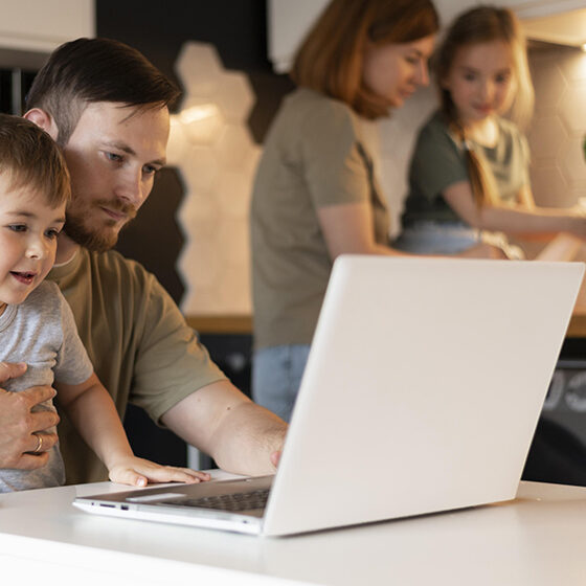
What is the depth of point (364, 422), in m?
0.812
